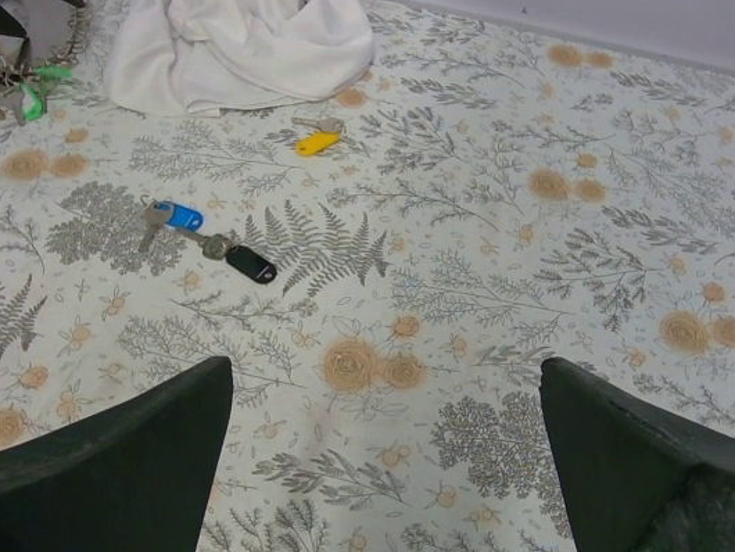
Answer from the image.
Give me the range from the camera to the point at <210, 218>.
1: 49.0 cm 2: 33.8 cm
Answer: 1
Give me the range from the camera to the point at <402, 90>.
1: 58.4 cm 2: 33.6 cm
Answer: 1
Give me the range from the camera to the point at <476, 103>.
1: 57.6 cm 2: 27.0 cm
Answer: 1
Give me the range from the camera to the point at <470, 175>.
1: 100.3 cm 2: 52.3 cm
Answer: 2
